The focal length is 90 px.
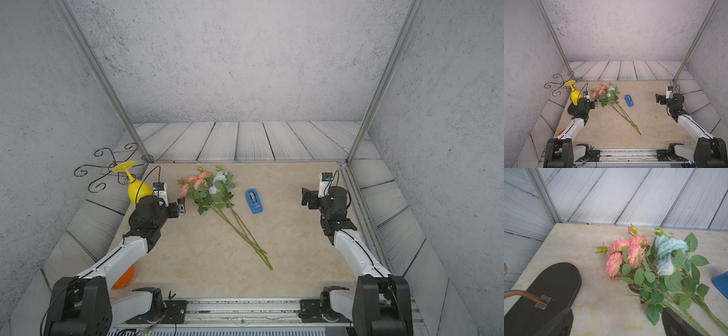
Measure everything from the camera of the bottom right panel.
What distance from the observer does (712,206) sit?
39.4 cm

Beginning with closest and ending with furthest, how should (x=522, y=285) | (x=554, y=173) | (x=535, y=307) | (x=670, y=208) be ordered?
(x=535, y=307)
(x=522, y=285)
(x=554, y=173)
(x=670, y=208)

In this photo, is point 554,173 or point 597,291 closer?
point 597,291

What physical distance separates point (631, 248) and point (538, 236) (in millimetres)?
359

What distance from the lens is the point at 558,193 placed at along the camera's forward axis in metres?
0.368

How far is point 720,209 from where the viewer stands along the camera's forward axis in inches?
15.88

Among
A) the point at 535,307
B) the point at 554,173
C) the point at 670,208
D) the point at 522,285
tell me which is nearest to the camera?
the point at 535,307

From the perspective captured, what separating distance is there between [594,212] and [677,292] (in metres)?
0.400

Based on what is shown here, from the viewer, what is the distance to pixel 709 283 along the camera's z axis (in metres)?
0.280

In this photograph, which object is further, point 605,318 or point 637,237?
point 637,237

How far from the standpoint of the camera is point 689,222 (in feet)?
1.414

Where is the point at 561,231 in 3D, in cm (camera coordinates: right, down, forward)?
(-22.7, -7.9, 38.2)

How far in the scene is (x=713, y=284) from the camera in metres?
0.278

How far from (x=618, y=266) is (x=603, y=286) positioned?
6.4cm

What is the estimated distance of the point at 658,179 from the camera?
12.88 inches

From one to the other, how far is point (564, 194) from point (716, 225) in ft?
2.201

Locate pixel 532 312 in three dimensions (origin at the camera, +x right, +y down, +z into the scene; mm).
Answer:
(-174, 117, 186)

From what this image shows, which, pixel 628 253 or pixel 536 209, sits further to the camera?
pixel 536 209

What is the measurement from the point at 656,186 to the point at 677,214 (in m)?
0.152

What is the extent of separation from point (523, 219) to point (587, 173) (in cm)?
25.6

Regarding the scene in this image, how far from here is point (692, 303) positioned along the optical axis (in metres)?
0.242

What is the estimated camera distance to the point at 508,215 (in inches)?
10.28

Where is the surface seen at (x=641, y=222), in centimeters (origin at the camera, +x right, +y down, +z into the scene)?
(11.2, -12.1, 42.1)
